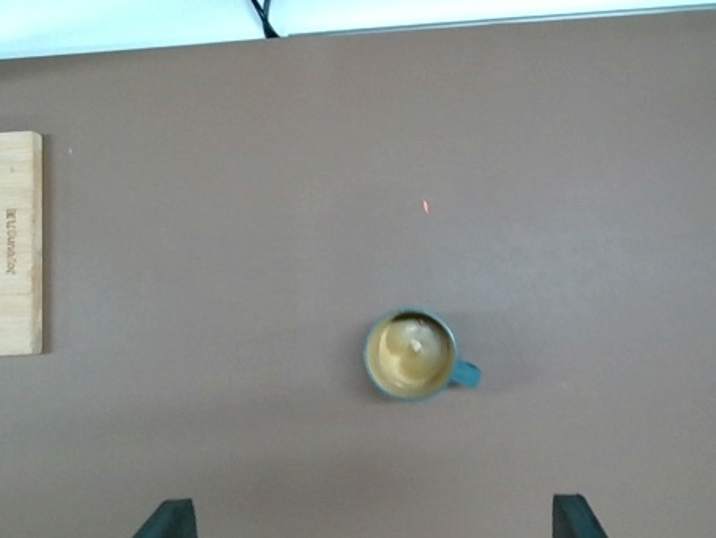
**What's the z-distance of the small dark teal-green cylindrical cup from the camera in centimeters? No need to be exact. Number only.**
61

